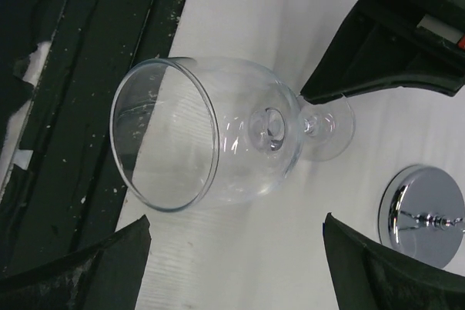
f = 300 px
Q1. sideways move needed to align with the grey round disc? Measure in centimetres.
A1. right: 23.5 centimeters

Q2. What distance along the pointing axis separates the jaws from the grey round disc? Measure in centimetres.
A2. 16.5 centimeters

